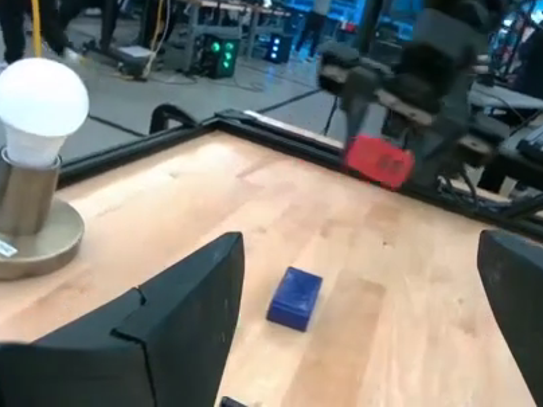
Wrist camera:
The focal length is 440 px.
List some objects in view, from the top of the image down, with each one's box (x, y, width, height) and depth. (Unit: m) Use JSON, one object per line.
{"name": "black computer tower", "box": [263, 34, 29, 30], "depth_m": 5.524}
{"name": "black computer tower", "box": [200, 35, 39, 44], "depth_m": 5.042}
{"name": "blue block", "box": [267, 267, 56, 65], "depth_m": 0.356}

